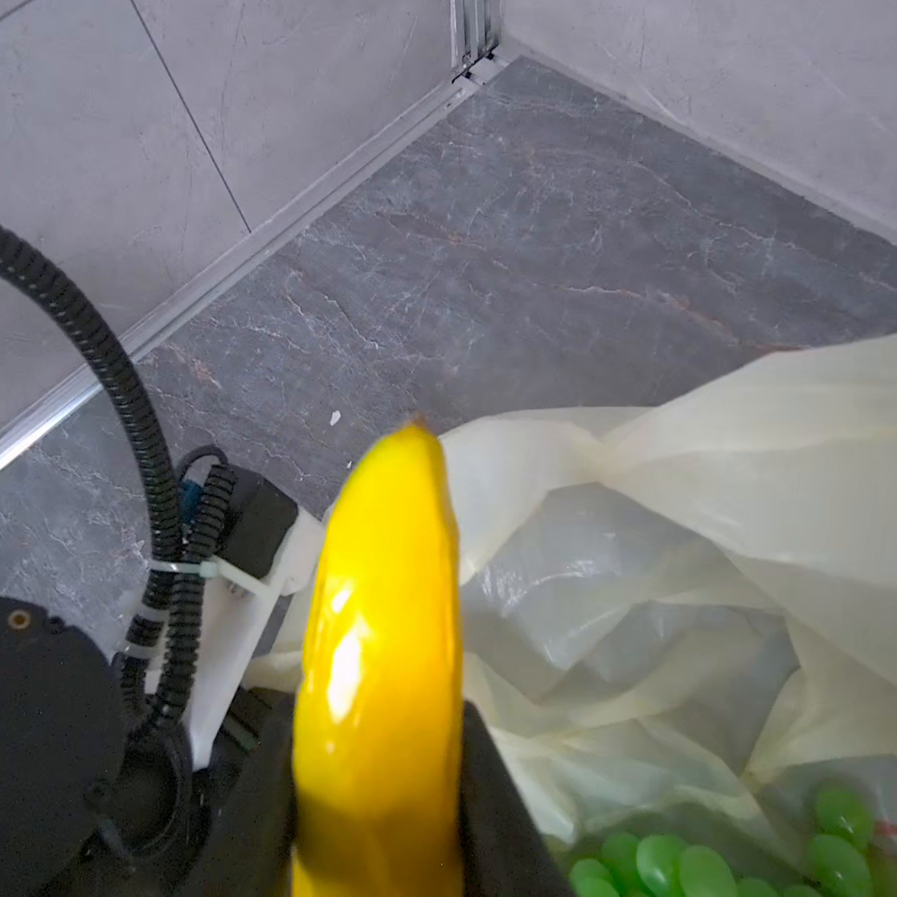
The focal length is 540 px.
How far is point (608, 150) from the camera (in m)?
0.41
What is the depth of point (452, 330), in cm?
37.3
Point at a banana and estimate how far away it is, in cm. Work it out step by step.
Position in the image: (378, 642)
Edge pixels: (302, 660), (461, 660)
Size in pixels = 461 - 302 = 159 px
True size ≈ 2.1 cm
Depth = focal length * true size / size in pixels = 540 * 2.1 / 159 = 7.1 cm
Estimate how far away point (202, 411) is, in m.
0.39
